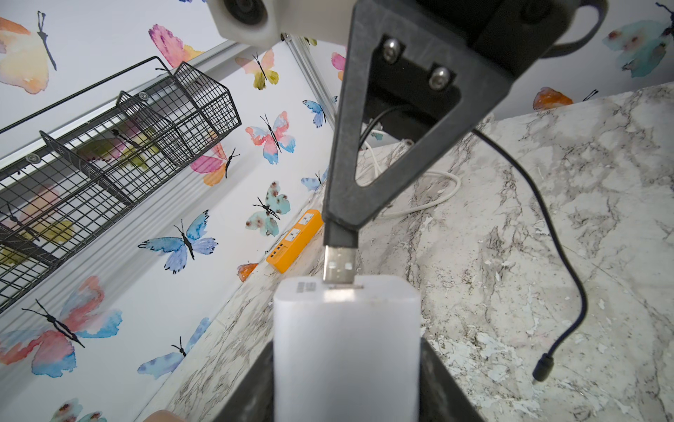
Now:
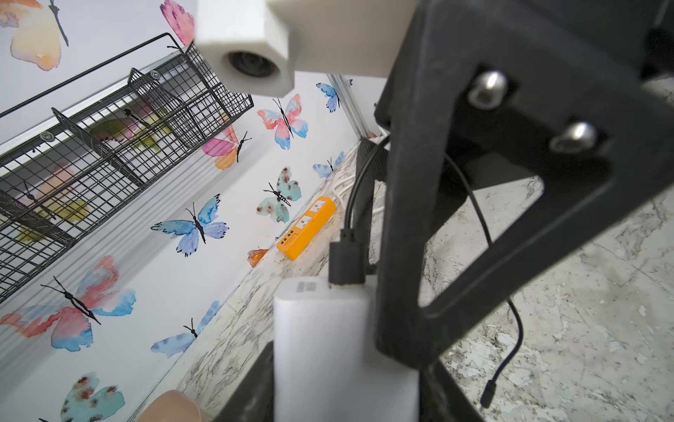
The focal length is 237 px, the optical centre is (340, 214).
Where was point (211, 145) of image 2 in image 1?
[199, 162]
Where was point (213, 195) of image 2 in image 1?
[201, 211]
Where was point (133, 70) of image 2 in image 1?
[121, 92]
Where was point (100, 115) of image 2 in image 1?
[88, 136]
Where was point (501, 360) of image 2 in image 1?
[480, 358]
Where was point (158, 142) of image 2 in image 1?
[146, 161]
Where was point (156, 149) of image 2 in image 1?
[144, 167]
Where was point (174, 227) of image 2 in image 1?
[162, 244]
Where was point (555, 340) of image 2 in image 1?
[528, 336]
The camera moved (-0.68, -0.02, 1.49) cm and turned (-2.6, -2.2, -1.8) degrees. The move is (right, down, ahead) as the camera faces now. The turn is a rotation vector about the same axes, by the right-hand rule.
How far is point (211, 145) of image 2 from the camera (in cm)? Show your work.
Same point in image 1: (199, 162)
Lens distortion: small
Corrected for the turn = (199, 162) rotated by (2.6, 2.2, 1.8) degrees = (211, 148)
Disparity in y = 148 - 145 = 3 px, too small to triangulate
Estimated depth ~ 53.4 cm
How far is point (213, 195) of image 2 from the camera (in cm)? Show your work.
Same point in image 1: (201, 211)
Lens distortion: small
Corrected for the turn = (201, 211) rotated by (2.6, 2.2, 1.8) degrees = (213, 196)
Disparity in y = 196 - 195 = 1 px, too small to triangulate
Estimated depth ~ 54.3 cm
